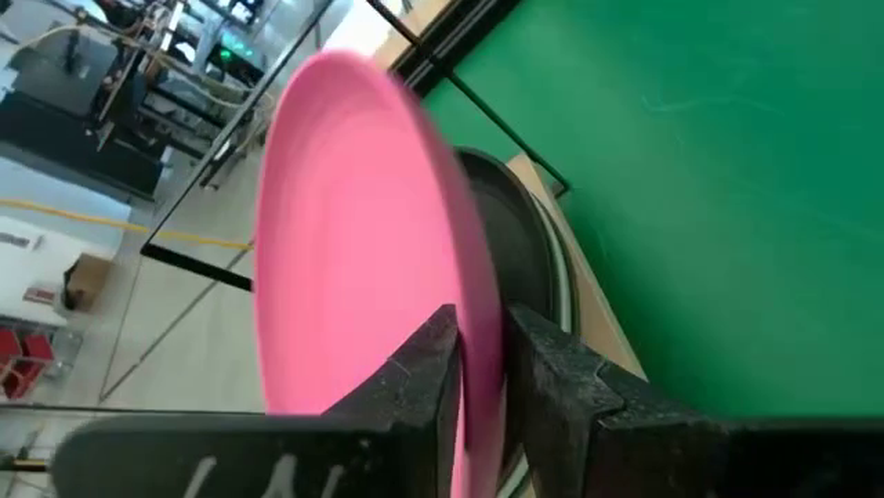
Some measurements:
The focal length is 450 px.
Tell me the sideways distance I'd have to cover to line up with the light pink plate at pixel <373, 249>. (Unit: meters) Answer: 0.04 m left
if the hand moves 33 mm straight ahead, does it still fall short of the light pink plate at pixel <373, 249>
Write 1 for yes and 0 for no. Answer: 1
